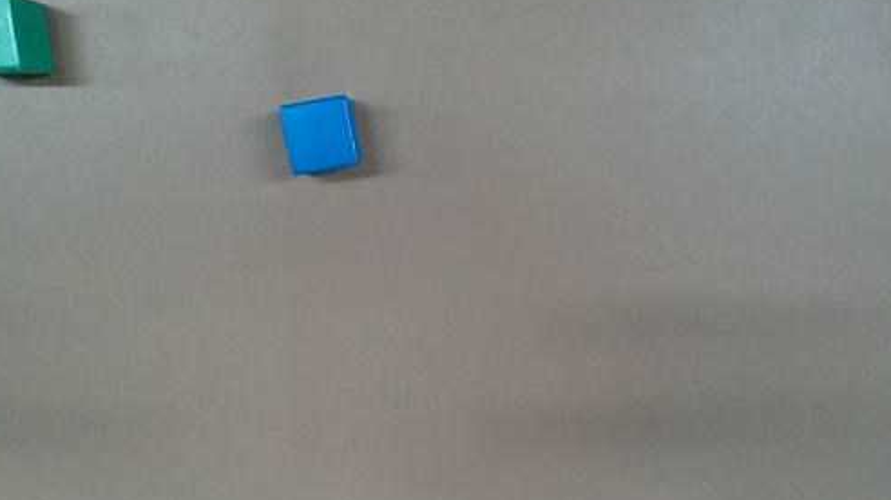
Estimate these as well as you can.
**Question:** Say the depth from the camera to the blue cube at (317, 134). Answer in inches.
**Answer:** 19.9

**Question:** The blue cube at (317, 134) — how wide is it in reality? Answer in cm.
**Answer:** 5.4

